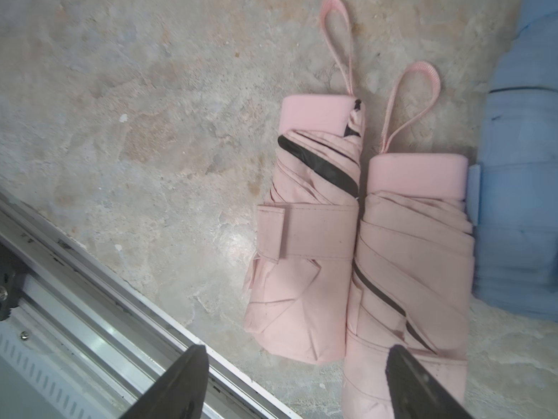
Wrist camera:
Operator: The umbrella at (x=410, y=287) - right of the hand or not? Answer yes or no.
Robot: yes
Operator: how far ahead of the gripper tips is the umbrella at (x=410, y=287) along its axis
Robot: 40 millimetres in the pointing direction.
